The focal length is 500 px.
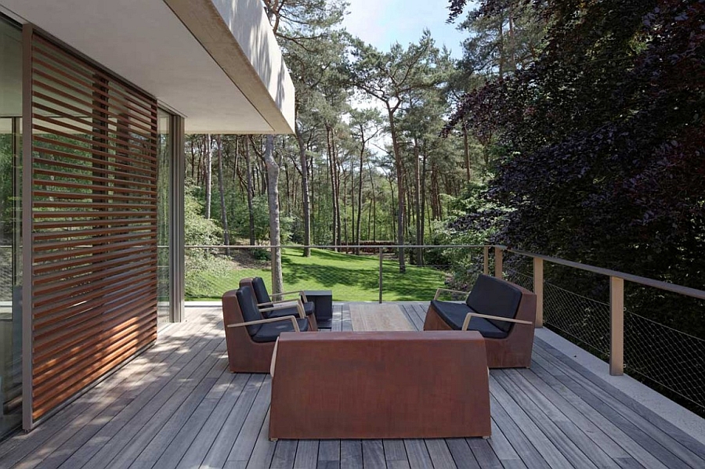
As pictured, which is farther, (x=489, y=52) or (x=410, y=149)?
(x=410, y=149)

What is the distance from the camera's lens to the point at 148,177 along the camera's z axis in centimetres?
519

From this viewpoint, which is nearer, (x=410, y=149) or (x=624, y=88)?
(x=624, y=88)

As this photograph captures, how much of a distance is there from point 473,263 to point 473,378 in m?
7.44

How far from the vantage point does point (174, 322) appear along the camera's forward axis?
20.3 ft

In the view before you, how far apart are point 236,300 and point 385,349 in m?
1.69

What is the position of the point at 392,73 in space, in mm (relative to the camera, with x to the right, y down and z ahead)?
(1429, -5714, 17781)

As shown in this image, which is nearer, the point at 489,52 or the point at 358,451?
the point at 358,451

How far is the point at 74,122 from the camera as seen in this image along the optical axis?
3.77m

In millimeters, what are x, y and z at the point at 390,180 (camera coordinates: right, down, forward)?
(2096, -2982, 27703)

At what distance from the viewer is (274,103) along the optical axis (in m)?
5.25

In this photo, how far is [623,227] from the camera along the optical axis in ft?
15.8

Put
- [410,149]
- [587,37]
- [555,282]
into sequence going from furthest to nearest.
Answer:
1. [410,149]
2. [555,282]
3. [587,37]

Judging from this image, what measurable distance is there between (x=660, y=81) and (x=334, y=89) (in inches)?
583

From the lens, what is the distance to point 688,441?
115 inches

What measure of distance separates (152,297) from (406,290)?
12267 millimetres

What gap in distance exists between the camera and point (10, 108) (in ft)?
10.2

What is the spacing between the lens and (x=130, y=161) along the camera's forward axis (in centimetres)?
477

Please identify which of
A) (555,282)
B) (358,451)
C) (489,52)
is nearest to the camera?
(358,451)

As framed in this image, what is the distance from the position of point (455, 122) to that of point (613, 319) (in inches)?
111

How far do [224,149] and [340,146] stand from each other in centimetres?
580

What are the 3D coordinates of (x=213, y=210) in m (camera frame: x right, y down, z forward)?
(-6.53, -1.14, 23.59)

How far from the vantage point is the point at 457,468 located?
2.60m
